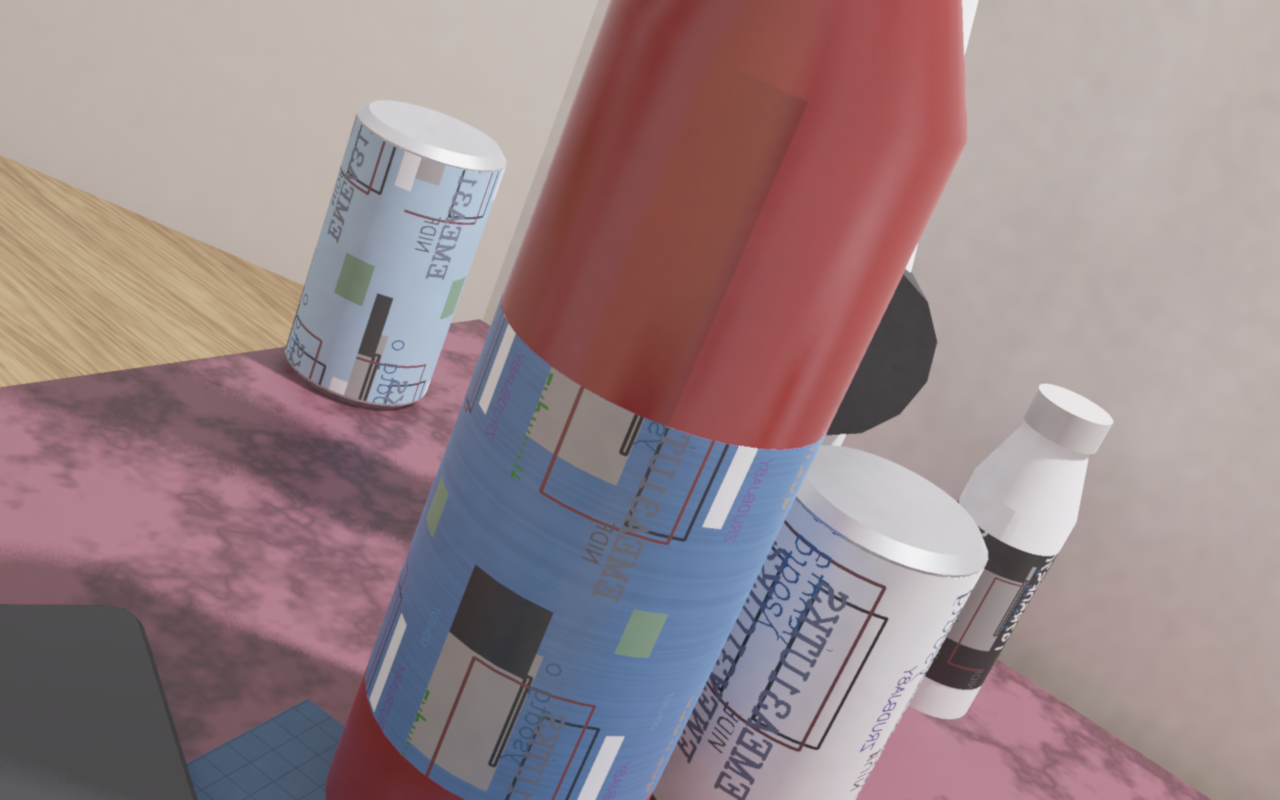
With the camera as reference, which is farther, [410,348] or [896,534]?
[410,348]

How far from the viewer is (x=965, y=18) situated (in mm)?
428

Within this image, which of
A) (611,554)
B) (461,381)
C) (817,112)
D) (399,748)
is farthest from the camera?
(461,381)

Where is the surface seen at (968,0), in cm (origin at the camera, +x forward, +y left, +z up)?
(42.5, -10.1, 12.3)

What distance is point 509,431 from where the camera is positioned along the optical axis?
323mm

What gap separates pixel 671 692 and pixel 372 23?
265.8 cm

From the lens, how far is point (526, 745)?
34.1cm

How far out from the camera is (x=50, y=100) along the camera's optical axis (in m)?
2.979

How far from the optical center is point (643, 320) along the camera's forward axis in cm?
29.9

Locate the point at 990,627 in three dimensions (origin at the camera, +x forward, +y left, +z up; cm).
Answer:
(53.9, -13.7, -8.9)

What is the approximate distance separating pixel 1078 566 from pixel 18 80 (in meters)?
2.915

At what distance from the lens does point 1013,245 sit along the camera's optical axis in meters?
0.612

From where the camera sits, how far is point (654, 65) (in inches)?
11.36

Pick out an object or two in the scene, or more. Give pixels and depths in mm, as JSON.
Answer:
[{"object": "bottle", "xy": [1016, 536], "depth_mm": 523}]

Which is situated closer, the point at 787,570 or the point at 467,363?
the point at 787,570

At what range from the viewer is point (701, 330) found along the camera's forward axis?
0.977 feet

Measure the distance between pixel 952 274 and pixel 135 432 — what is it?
1.169 feet

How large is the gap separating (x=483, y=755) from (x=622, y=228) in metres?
0.138
